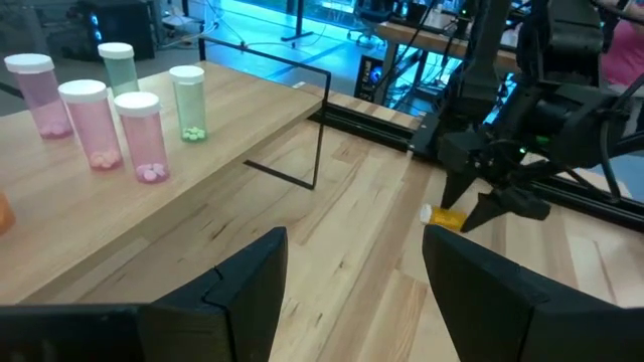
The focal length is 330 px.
Relative to the pink medicine bottle at <137, 105>, is a rightward gripper move in the camera view a move toward or away from it?
A) toward B) away from
B)
If a plan requires the pale green medicine bottle at <186, 74> to be right of the gripper in the camera view, is that requirement met?
A) no B) yes
A)
With x increasing rightward, is the step dx from the image centre to the pale green medicine bottle at <186, 74> positive?
A) yes B) no
B)
